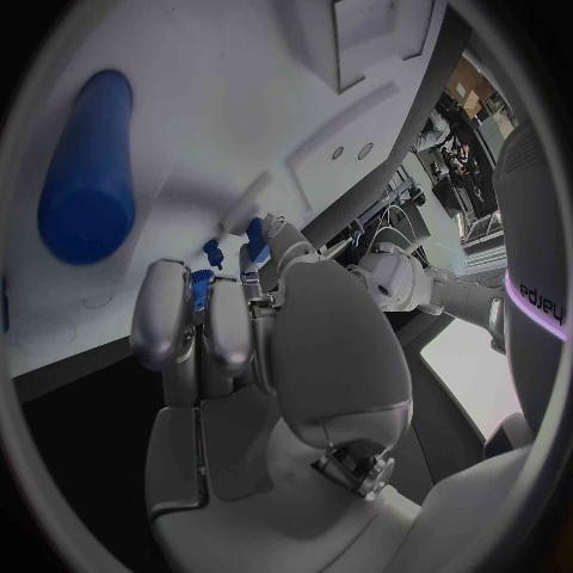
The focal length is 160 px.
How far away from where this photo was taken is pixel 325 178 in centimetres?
14.9

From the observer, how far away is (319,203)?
0.204 meters

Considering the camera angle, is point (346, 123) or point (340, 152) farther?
point (340, 152)

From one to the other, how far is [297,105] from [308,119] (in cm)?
1.6

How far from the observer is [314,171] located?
0.413 feet

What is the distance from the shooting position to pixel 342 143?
0.361 ft

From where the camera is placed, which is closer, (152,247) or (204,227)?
(152,247)

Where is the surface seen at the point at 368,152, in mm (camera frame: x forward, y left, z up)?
(144, -98, 123)

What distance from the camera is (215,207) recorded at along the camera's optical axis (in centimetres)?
10.0

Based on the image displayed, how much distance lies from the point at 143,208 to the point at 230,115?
0.168 feet

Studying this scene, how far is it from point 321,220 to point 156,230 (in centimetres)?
29.8

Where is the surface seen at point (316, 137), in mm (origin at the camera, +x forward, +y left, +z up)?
(98, -25, 87)

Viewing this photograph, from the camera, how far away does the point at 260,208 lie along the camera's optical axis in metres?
0.126

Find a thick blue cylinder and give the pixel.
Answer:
[87, 168]

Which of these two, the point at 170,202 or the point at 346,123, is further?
the point at 346,123

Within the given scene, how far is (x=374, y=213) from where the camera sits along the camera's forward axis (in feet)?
3.733

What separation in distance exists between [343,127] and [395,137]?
0.143m

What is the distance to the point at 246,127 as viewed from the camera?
6.3 centimetres
